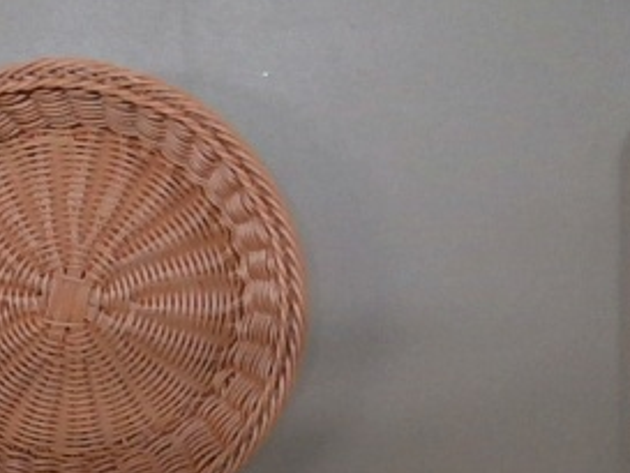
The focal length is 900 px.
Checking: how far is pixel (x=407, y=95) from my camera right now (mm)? 600mm.
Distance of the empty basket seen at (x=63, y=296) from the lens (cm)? 56.5cm.
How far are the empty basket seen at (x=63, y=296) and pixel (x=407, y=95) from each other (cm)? 25.6cm.
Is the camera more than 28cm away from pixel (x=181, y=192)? Yes.
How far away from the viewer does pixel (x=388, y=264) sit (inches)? 23.9in.
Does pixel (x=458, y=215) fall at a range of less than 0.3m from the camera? No.
